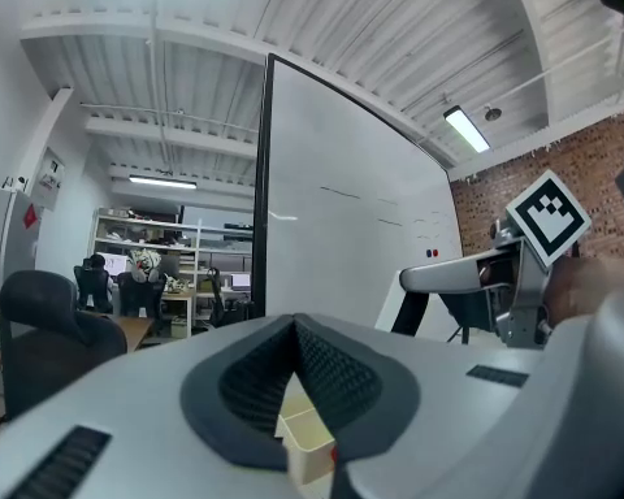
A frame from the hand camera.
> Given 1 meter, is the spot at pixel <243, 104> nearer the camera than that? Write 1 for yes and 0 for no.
0
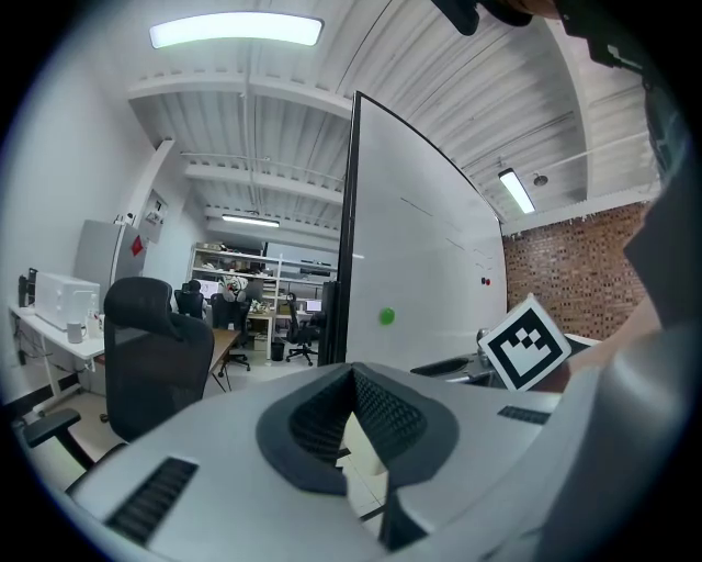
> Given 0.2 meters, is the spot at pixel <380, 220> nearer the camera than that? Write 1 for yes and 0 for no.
0
